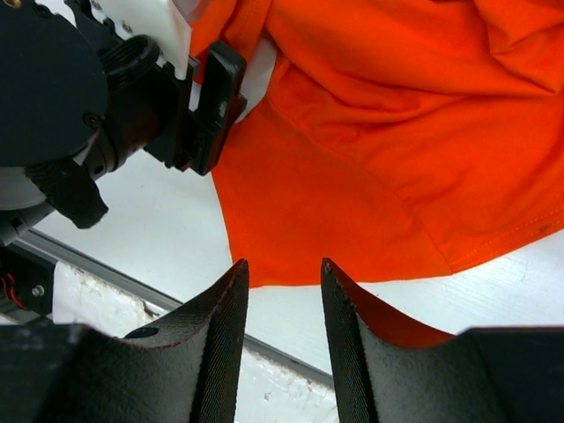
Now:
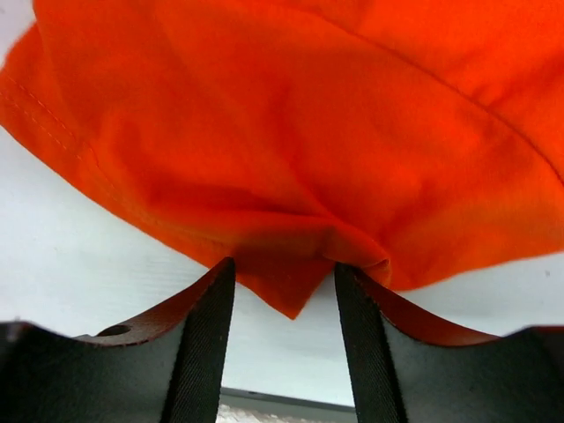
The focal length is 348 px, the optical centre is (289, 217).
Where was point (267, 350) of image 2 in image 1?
[267, 312]
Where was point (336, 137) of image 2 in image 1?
[328, 220]
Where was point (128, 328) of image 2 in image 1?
on the gripper
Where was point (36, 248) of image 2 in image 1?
[176, 225]
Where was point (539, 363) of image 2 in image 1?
on the gripper
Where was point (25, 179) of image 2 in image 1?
[189, 194]
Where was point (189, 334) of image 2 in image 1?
on the gripper
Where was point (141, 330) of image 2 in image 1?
on the gripper
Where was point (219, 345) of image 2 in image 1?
on the gripper
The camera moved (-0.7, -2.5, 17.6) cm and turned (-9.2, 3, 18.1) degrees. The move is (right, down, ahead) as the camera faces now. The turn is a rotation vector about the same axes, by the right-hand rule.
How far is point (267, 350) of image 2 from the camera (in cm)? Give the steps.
Match in image 1: (267, 312)
Lens distortion: small
Corrected for the turn = (267, 312) rotated by (9.2, -3, -18.1) degrees = (271, 260)
Parallax in y = 260 - 350 = -90 px
Pixels from centre = 260 - 217 = 43 px
Depth = (focal length · move down - pixels from centre · move ahead) / parallax = (348 · (-2.5) - 43 · 17.6) / (-90) = (-870 - 756.8) / (-90) = -1626.8 / (-90) = 18.1 cm
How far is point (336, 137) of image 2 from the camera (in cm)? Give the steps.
Match in image 1: (328, 220)
Lens distortion: small
Corrected for the turn = (328, 220) rotated by (9.2, -3, -18.1) degrees = (300, 155)
Parallax in x = 300 - 336 = -36 px
Pixels from centre = 300 - 289 = 11 px
Depth = (focal length · move right - pixels from centre · move ahead) / parallax = (348 · (-0.7) - 11 · 17.6) / (-36) = (-243.6 - 193.6) / (-36) = -437.2 / (-36) = 12.1 cm
